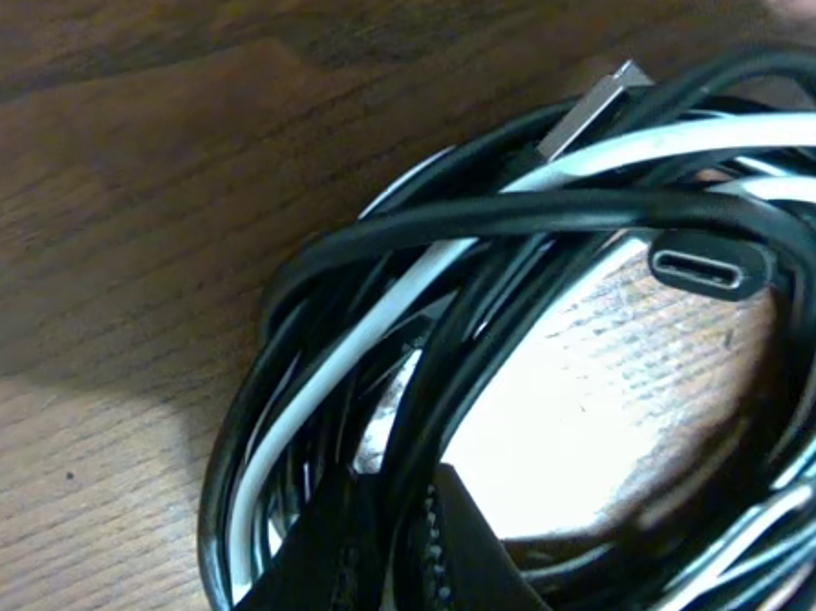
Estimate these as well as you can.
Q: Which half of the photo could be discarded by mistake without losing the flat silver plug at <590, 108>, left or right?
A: left
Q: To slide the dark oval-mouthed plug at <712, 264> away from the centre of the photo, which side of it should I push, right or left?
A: left
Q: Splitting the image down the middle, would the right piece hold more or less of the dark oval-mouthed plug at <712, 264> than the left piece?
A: more
